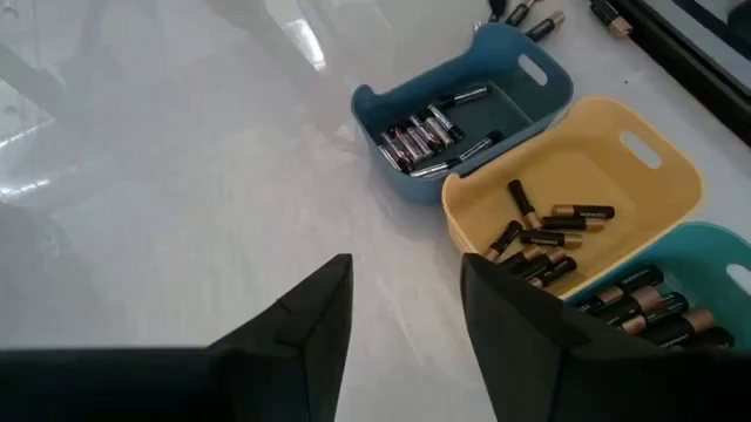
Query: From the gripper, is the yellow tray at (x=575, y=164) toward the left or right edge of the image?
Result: right
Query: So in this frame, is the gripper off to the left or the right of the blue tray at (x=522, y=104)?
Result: left
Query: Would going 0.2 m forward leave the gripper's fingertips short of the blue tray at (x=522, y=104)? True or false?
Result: true
